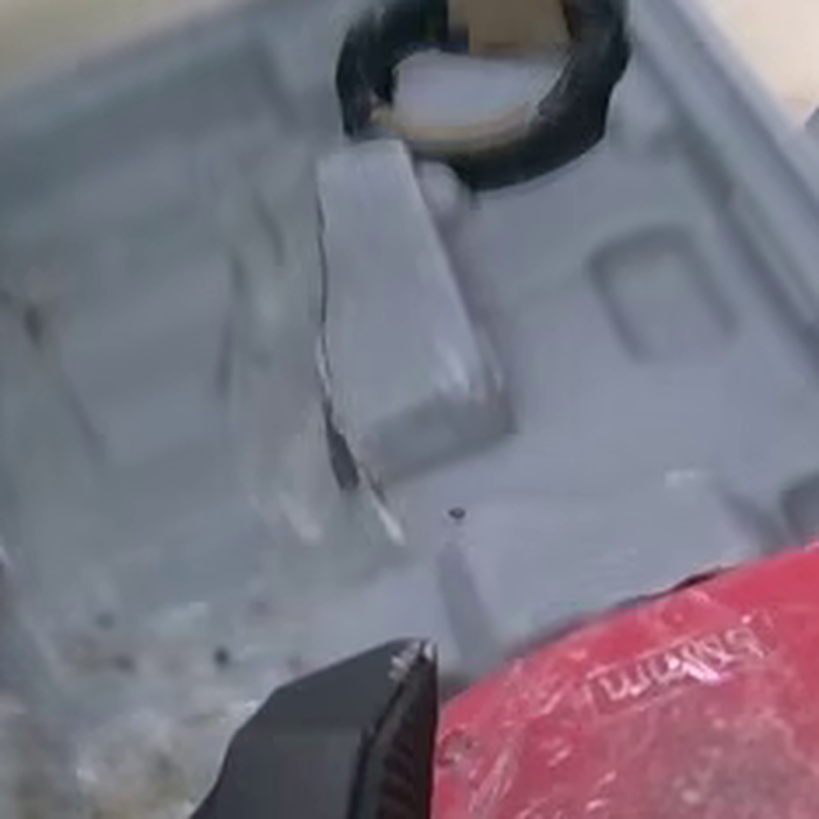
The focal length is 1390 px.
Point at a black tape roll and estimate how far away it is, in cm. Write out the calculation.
Position in the image: (505, 5)
Opposite edges: (337, 75), (621, 75)
Apparent span = 621 - 337 = 284 px
True span: about 4.6 cm
Distance from the camera = focal length * true span / apparent span = 1390 * 4.6 / 284 = 22.5 cm
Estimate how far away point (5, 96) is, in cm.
22.4
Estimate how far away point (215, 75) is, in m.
0.225
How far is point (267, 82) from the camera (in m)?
0.229
